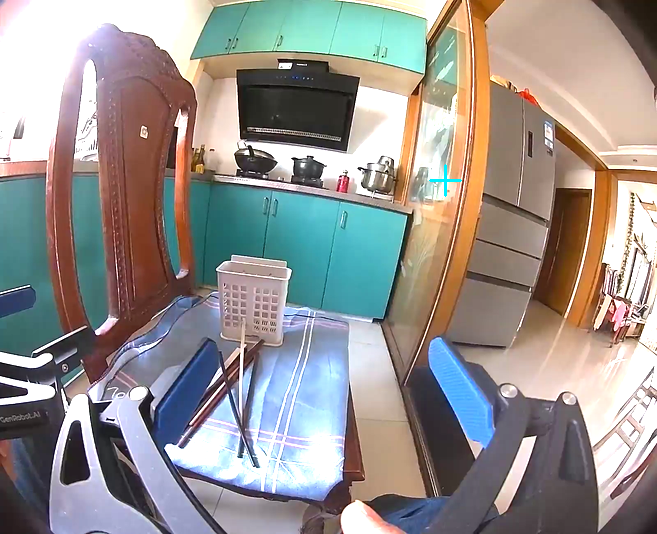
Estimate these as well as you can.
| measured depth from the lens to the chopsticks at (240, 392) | 0.35 m |
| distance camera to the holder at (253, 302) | 0.48 m |
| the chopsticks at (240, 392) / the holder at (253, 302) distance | 0.18 m |
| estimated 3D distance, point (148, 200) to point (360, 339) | 1.32 m |
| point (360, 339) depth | 1.45 m |
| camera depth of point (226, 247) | 1.56 m |
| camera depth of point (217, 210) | 1.50 m |
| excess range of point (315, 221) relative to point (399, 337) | 0.21 m |
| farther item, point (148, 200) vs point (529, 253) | point (529, 253) |
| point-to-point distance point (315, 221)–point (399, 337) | 0.83 m |
